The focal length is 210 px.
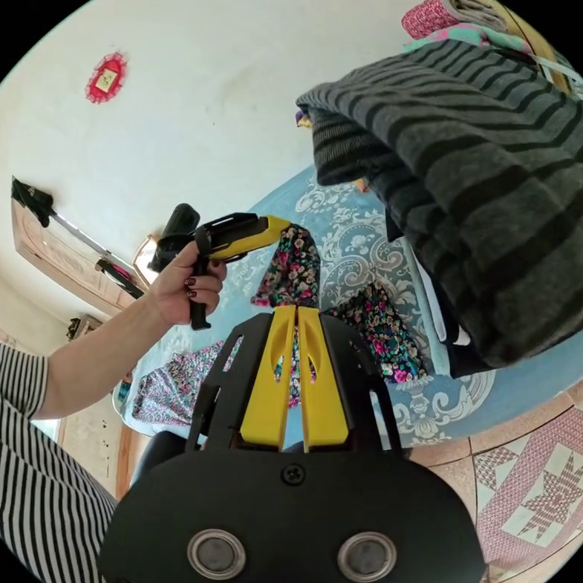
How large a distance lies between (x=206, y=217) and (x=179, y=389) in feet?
3.414

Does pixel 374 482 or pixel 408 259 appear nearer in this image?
pixel 374 482

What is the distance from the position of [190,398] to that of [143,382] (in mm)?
528

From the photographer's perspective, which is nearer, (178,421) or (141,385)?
(178,421)

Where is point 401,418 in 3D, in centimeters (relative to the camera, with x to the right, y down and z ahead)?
(16.4, 18.4, 24.7)

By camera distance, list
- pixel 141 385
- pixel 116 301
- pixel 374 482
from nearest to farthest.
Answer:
pixel 374 482 → pixel 141 385 → pixel 116 301

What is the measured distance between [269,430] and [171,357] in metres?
1.014

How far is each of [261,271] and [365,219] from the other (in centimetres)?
38.0

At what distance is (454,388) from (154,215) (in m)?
1.664

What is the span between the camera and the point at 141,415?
74.1cm

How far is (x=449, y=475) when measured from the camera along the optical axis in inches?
20.46

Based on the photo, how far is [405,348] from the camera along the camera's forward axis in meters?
0.283

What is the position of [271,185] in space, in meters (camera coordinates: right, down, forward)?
(-0.114, -0.604, 1.113)

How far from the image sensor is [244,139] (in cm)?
91.9

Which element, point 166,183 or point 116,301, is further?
point 116,301

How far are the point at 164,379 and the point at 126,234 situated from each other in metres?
1.210

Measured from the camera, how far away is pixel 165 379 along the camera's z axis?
29.79 inches

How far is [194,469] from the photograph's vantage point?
39 mm

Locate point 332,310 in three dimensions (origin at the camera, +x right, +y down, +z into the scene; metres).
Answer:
(0.084, 0.037, 0.425)

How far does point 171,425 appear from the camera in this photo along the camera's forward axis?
57.1cm

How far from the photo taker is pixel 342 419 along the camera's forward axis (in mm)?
60

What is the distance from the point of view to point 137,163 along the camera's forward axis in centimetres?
92.1

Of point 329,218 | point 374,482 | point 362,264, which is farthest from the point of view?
point 329,218
